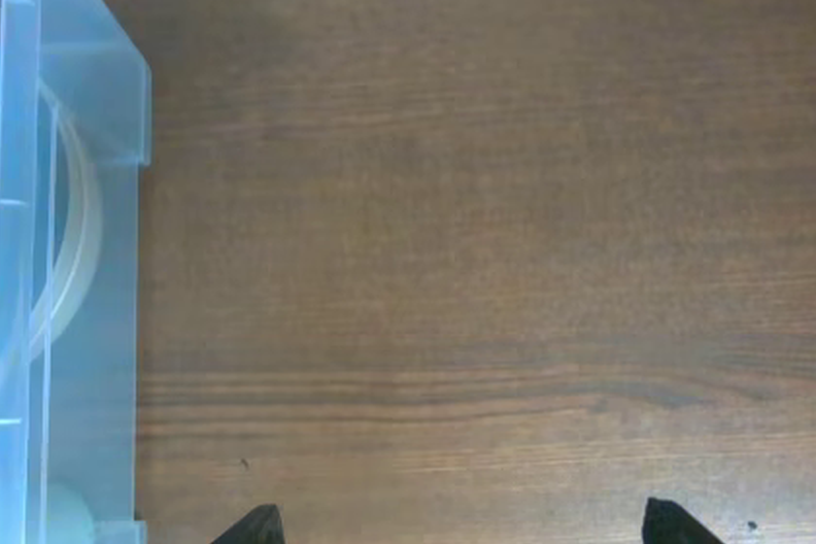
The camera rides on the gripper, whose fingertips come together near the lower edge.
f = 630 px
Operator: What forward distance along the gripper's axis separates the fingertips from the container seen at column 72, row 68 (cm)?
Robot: 23.4cm
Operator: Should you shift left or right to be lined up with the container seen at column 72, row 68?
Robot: left
